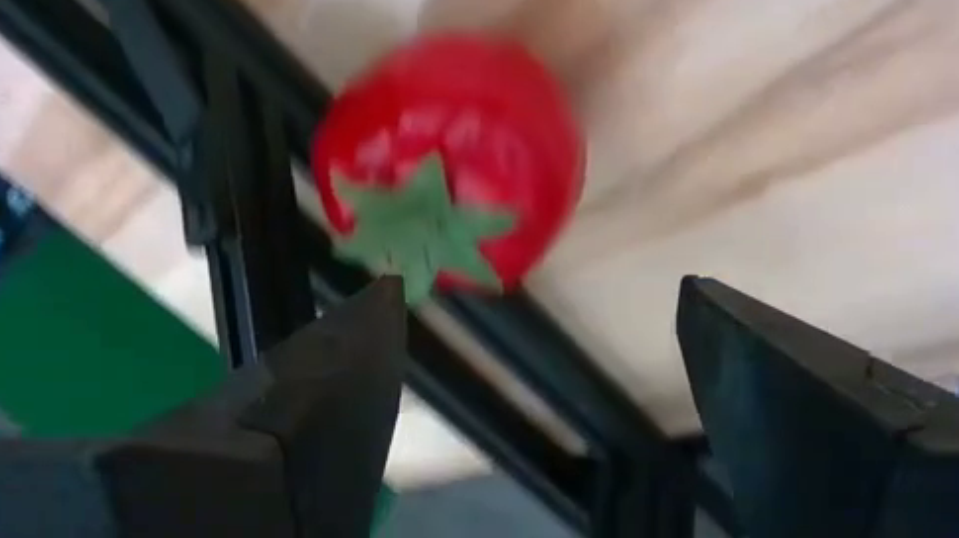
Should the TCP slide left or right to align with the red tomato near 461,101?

left

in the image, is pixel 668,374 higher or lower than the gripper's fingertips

lower

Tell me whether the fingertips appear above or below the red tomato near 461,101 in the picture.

below

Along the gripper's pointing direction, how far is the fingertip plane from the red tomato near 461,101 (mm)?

44

